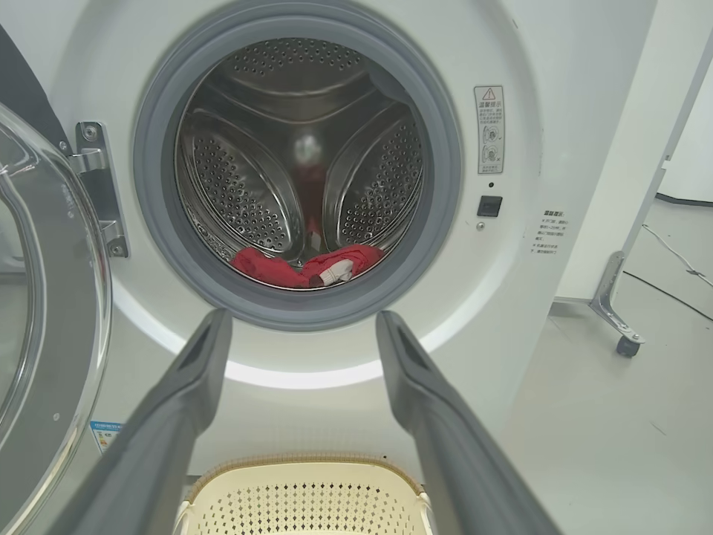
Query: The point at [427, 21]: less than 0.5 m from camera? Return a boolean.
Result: true
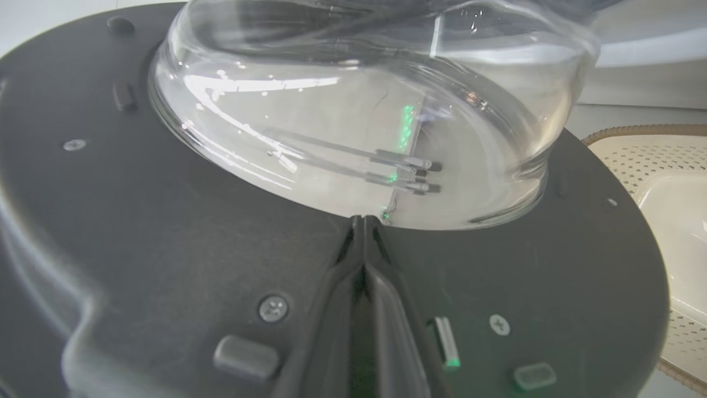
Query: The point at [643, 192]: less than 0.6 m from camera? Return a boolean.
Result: true
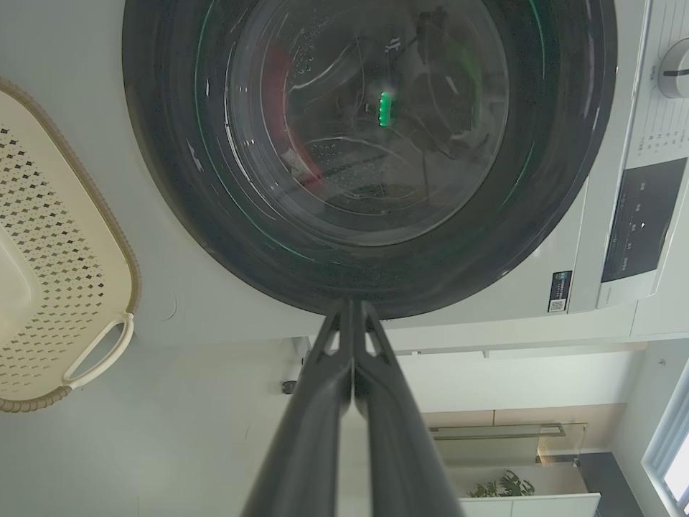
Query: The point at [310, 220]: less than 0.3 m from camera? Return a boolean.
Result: false
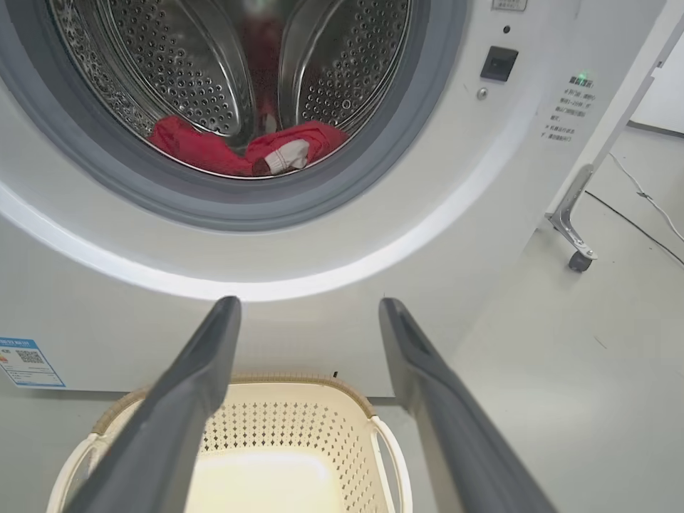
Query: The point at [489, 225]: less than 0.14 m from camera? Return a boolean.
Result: false
